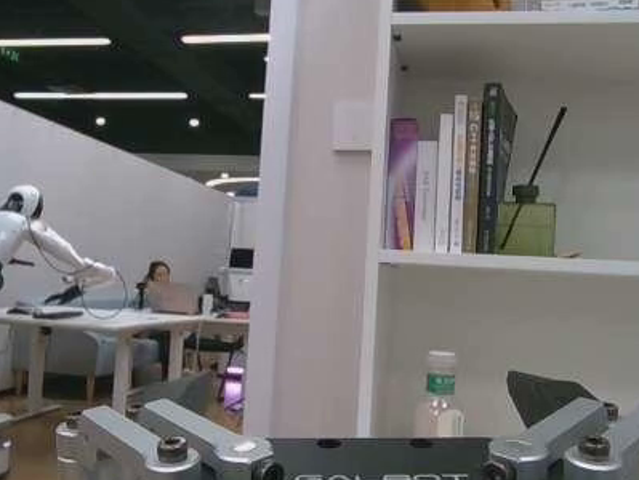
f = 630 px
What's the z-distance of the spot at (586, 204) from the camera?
1.05m
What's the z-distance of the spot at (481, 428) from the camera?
1.04m
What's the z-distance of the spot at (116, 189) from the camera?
5.75m
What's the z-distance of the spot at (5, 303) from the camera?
4.31m
